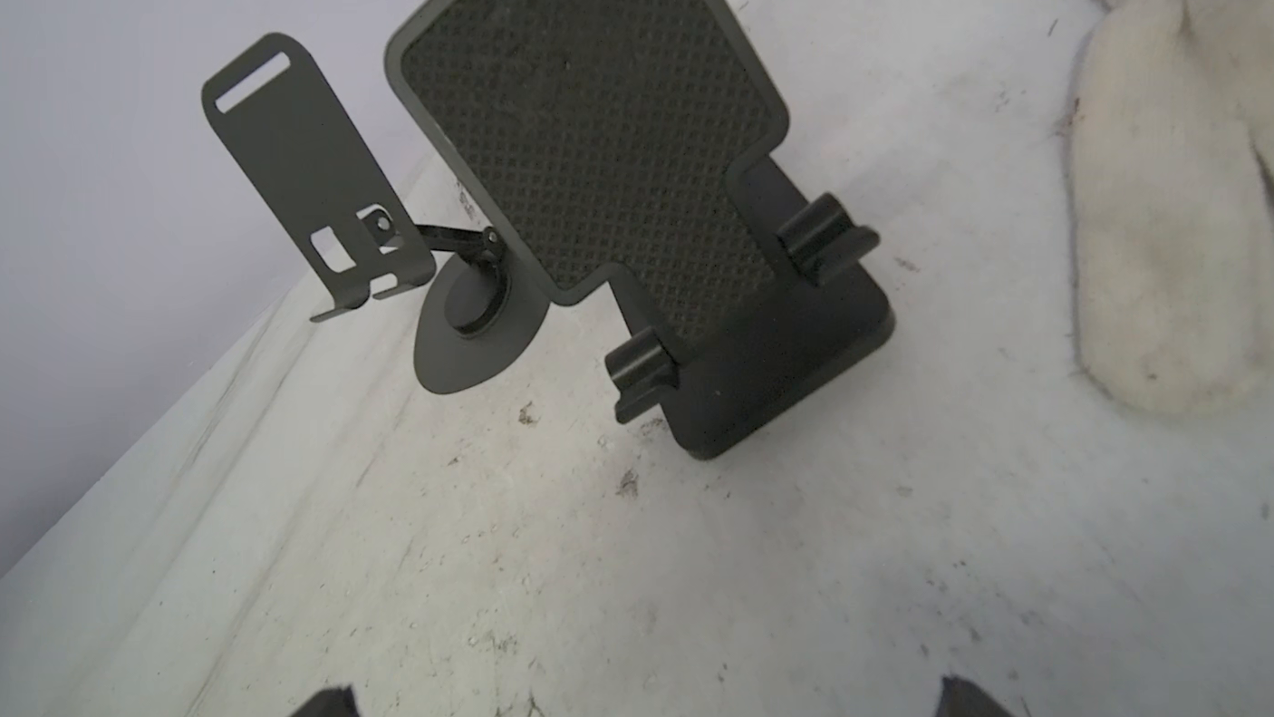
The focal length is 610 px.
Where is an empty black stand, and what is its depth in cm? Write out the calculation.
Location: (594, 123)
Edge pixels: (508, 245), (766, 73)
Apparent span = sqrt((766 - 508)^2 + (245 - 73)^2) = 310 px
True span ≈ 6.9 cm
Depth = focal length * true span / apparent span = 610 * 6.9 / 310 = 13.6 cm
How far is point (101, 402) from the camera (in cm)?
43.6
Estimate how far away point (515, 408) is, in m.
0.24
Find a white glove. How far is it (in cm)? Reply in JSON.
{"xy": [1188, 215], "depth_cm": 13.6}
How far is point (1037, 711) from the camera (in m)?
0.12
